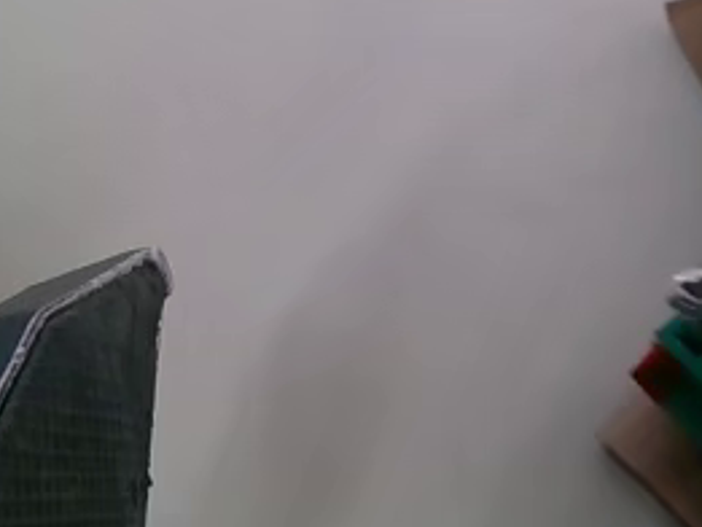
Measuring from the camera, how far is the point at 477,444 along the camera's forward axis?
0.134 metres

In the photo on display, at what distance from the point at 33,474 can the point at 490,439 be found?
7.3 centimetres

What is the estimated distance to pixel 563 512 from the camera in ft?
0.414

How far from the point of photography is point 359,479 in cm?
13.6

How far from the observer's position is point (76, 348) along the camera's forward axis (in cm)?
8.3

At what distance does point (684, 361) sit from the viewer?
114 millimetres

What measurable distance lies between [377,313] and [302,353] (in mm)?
12

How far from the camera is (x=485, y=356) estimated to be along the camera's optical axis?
14.0cm

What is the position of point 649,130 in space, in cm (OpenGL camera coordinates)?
(4.4, 1.9, -15.2)

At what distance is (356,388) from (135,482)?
53mm

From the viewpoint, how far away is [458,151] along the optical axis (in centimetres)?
16.0

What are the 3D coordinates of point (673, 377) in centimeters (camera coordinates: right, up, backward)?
(3.7, -1.3, -11.8)

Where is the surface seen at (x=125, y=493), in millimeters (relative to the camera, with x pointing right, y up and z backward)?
(-18, -19, -90)

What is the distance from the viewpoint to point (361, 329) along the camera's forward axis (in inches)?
5.83

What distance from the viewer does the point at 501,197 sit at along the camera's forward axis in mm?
153
